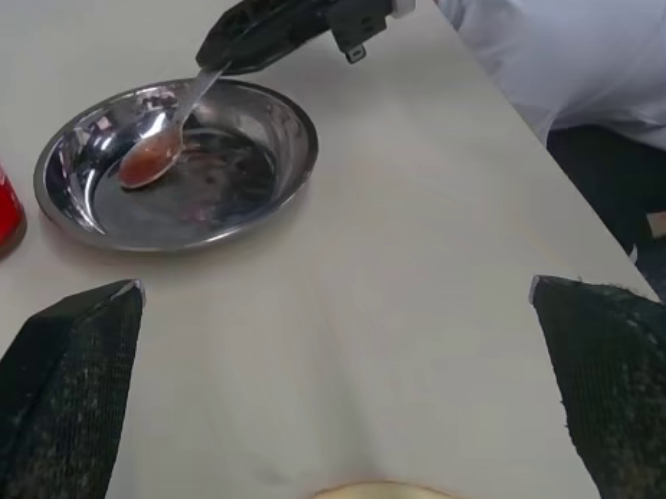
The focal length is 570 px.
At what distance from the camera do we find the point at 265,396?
0.686ft

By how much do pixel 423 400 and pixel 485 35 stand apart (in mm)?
655

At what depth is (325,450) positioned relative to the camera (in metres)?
0.194

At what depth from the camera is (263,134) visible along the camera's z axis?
30.9cm

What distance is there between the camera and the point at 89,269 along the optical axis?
0.836 ft

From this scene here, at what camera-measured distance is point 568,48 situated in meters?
0.687

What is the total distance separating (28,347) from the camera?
0.068m

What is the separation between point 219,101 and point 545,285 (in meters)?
0.250

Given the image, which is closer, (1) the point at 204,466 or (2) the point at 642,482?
(2) the point at 642,482

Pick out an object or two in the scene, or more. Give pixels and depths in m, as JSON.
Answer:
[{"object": "steel dish", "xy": [263, 194], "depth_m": 0.281}]

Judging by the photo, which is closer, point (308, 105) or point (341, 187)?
point (341, 187)

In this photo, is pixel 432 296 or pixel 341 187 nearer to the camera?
pixel 432 296

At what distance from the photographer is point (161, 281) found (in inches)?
9.83

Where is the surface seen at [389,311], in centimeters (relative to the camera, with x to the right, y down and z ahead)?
(2.3, 2.6, 23.8)

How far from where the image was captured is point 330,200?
0.941 feet

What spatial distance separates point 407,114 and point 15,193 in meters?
0.219

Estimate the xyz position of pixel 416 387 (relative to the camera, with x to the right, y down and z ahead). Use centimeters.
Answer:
(3.0, 5.1, 21.2)

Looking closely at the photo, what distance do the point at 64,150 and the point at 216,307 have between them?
0.124 meters
